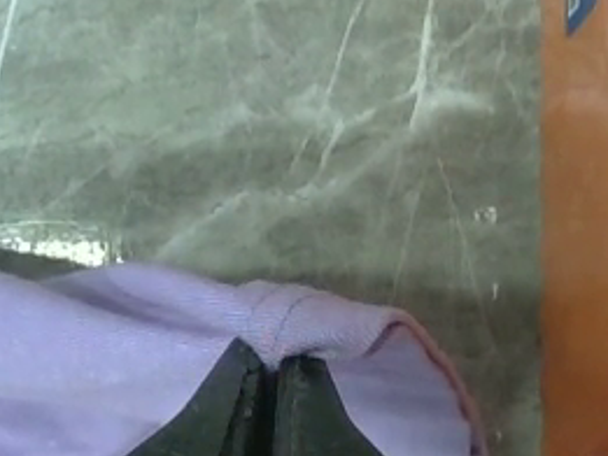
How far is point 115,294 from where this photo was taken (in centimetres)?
24.0

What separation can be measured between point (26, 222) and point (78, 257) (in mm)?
17

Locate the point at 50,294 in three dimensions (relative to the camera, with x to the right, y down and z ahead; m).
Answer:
(-0.067, 0.018, 0.242)

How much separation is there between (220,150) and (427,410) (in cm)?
9.1

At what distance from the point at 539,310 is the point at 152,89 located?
12.3cm

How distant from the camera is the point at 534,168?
256 mm

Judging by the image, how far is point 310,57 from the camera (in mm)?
258

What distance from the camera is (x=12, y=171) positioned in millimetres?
257

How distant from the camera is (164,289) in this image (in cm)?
23.7

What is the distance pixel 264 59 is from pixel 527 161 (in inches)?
3.11

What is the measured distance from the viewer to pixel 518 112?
25.7 cm

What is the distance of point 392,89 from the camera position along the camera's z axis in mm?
258

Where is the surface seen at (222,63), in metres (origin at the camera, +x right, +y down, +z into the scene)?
(-0.023, -0.046, 0.259)

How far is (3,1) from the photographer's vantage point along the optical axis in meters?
0.26

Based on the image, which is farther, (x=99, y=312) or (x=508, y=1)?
(x=508, y=1)

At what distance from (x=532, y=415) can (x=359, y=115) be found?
9.6 centimetres

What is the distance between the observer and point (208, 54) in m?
0.26

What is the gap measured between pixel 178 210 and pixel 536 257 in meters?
0.10

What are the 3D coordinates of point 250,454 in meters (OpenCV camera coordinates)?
(-0.006, 0.024, 0.096)
